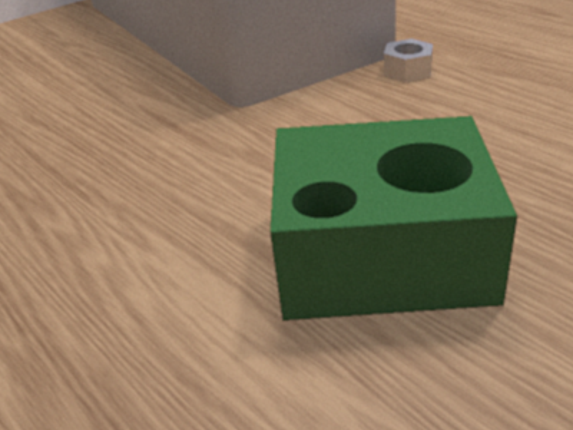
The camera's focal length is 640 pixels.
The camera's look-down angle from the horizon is 36 deg.
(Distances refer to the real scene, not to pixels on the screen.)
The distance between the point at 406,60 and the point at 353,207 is 24.4 centimeters.
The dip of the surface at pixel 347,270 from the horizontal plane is 90 deg.
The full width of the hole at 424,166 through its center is 4.8 centimeters.
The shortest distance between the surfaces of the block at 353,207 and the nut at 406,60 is 16.9 centimeters.
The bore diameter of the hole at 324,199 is 3.1 centimeters.
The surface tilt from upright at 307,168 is 90 deg.
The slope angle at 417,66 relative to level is 90 deg.
